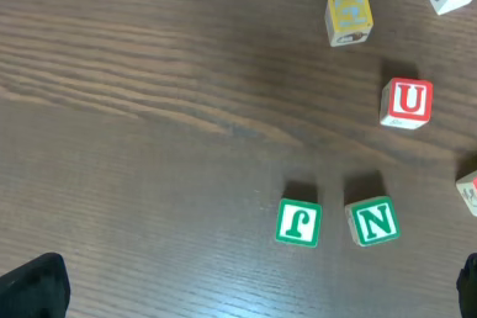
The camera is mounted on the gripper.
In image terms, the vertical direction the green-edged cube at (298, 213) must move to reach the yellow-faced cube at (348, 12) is up.
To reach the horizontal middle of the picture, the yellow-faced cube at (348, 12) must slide left.
